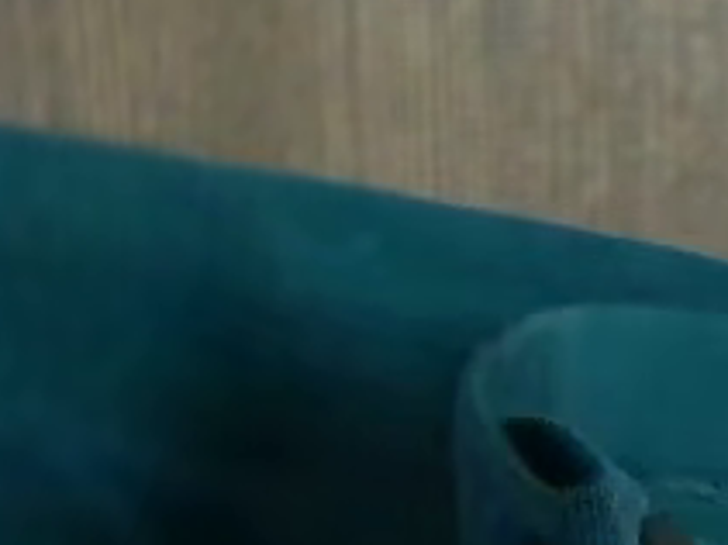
What is the depth value of the surface at (8,329)?
a: 912 mm
b: 238 mm
c: 466 mm
d: 121 mm
b
At what distance from the camera does the surface at (726,143) appear?
a: 170 mm
b: 113 mm
c: 75 mm
d: 50 mm
a
I need to know which of the surface at (577,229) and the surface at (260,363) is farther from the camera.
a: the surface at (260,363)
b: the surface at (577,229)
a
Give me the range from the camera to the surface at (156,443).
a: 61 mm
b: 231 mm
c: 95 mm
d: 148 mm
b
Which sits closer to the camera, the surface at (457,115) or the surface at (198,453), in this frame?
a: the surface at (198,453)
b: the surface at (457,115)
b
Measure how far the surface at (577,229) and the surface at (198,453) are from each other.
a: 275 mm
b: 50 mm
c: 156 mm
d: 89 mm
d
I want to know how far the surface at (8,329) is from the surface at (156,443).
a: 37 mm
b: 20 mm
a
Measure the straight-line distance from the surface at (457,115) to the surface at (260,363).
a: 360 mm
b: 61 mm
c: 199 mm
d: 110 mm
b
